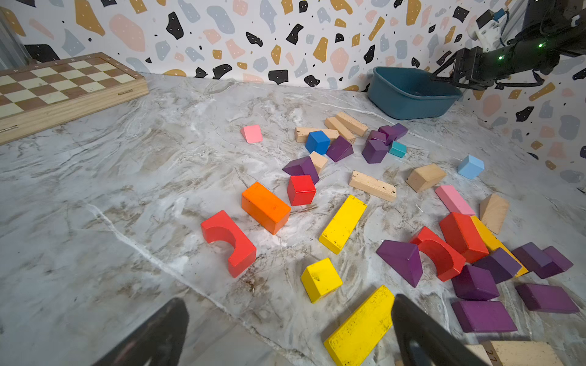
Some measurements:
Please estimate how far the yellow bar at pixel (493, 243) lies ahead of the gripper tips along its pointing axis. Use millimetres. Around 170 millimetres.
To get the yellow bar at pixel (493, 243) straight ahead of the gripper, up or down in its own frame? Down.
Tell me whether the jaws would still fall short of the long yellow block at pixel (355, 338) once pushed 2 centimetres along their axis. Yes.
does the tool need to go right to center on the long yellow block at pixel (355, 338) Yes.
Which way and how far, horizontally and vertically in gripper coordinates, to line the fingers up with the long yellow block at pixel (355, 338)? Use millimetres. 59 millimetres to the right; 109 millimetres down.
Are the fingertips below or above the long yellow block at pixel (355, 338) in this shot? Above.
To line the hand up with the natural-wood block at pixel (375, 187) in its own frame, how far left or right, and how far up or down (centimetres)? 13.5 centimetres to the right; 5.6 centimetres down.
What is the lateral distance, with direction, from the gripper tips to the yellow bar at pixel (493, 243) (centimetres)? 29.5 centimetres to the right.
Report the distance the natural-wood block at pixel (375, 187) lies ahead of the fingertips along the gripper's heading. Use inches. Around 9.0 inches.
